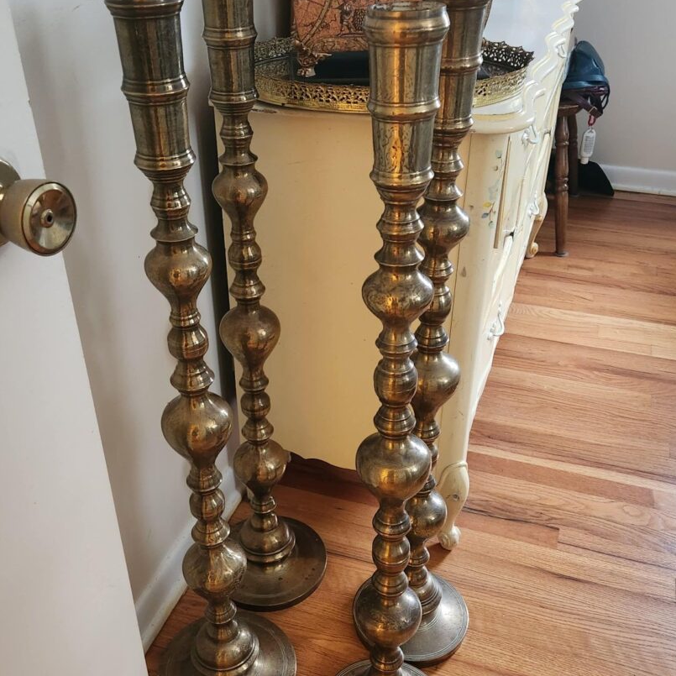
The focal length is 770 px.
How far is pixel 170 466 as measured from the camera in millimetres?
1221

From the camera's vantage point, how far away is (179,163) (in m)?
0.80

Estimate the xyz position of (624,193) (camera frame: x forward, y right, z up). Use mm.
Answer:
(2949, 1070, 539)

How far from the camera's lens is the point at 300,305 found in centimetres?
130

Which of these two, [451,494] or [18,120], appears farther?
[451,494]

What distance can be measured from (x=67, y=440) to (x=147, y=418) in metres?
0.50

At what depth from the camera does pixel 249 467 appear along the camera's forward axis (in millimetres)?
1248

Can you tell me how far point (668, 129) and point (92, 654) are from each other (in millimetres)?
2748

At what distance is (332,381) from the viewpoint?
1.36m

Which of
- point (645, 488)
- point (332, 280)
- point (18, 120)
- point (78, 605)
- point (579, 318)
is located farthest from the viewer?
point (579, 318)

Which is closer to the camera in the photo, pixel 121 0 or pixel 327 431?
pixel 121 0

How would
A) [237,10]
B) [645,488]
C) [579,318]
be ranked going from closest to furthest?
[237,10], [645,488], [579,318]

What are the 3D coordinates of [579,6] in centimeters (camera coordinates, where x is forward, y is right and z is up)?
(272, 83, 114)

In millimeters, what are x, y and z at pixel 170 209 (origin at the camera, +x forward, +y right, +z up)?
(819, -180, 137)

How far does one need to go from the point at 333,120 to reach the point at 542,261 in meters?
1.47

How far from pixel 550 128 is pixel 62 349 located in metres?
1.69

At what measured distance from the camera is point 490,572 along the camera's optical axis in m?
1.36

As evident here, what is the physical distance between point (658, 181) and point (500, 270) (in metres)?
1.79

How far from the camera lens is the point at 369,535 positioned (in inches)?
56.4

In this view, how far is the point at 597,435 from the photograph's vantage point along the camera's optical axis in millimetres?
1713

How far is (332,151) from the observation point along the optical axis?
3.78 ft

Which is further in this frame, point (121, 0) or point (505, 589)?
point (505, 589)

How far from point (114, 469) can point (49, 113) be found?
1.59ft
